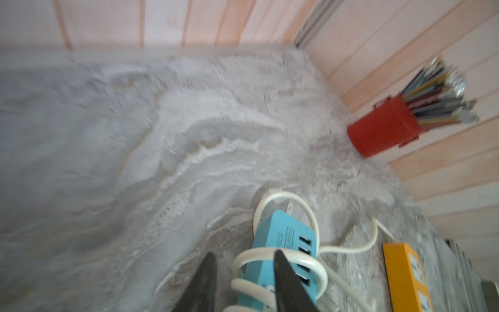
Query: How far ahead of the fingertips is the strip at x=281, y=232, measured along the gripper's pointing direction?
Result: approximately 0.042 m
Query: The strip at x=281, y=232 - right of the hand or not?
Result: yes
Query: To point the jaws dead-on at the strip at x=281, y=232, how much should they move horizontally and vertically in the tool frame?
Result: 0.030 m right, 0.028 m down
